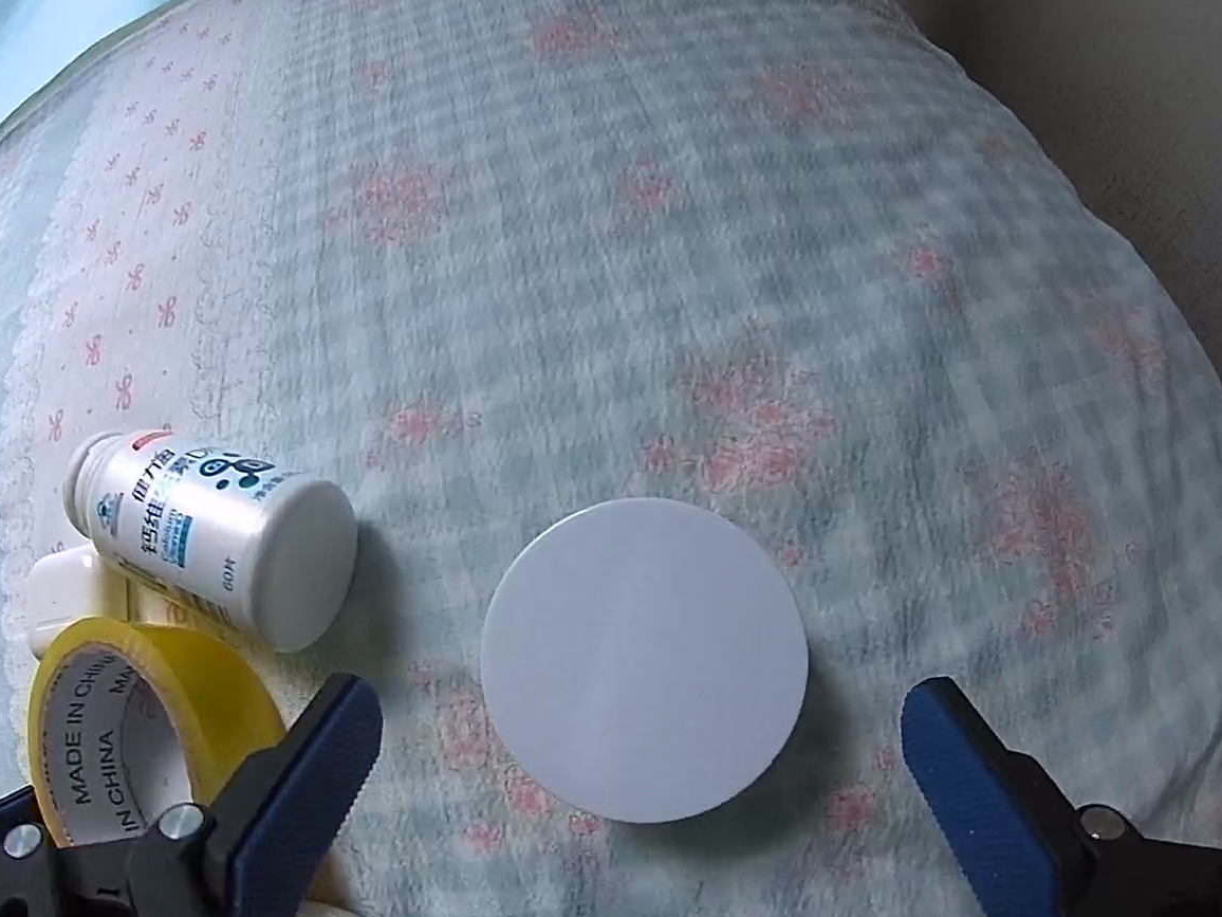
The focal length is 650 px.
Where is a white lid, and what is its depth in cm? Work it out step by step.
Pixel: (645, 641)
Opposite edges: (547, 531), (740, 789)
Apparent size = sqrt((740 - 547)**2 + (789 - 531)**2) = 322 px
True size ~ 6.8 cm
Distance = focal length * true size / apparent size = 650 * 6.8 / 322 = 13.7 cm
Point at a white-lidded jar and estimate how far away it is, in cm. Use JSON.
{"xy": [252, 540], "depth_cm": 13.9}
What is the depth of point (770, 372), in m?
0.184
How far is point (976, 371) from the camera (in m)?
0.182
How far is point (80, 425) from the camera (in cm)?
20.1
